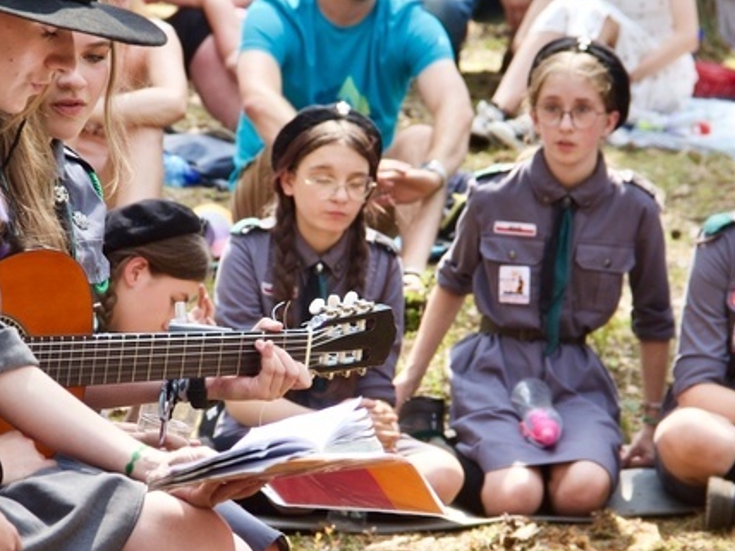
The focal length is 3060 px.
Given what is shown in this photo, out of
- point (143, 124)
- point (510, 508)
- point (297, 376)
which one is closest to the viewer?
point (297, 376)

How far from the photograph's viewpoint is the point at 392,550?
855cm

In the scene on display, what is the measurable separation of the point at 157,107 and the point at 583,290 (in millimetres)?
2222

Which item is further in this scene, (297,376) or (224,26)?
(224,26)

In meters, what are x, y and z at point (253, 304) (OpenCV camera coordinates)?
(-0.34, 0.09, 9.11)

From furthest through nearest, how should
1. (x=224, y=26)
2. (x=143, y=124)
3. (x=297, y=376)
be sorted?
(x=224, y=26) > (x=143, y=124) > (x=297, y=376)

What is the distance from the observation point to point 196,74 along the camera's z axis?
13913mm

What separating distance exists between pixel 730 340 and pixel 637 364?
1994 millimetres

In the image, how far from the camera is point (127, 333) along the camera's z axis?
6.42 metres

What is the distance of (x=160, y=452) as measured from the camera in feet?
18.4

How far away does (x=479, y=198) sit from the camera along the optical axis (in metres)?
9.88

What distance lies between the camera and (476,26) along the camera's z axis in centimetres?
1934

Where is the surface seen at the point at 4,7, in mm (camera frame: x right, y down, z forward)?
(-634, -468, 5324)

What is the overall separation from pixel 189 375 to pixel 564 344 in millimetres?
3491

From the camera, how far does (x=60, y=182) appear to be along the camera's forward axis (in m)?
6.65

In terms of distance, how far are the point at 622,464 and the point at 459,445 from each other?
0.71 metres

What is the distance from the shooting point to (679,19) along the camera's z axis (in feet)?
48.8

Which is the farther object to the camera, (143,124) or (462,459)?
(143,124)

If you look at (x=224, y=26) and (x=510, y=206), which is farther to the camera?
(x=224, y=26)

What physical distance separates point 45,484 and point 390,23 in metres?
7.27

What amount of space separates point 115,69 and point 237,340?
4.00ft

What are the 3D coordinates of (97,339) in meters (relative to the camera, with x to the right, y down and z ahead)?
(-0.56, 0.13, 6.28)

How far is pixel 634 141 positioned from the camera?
14.9 meters
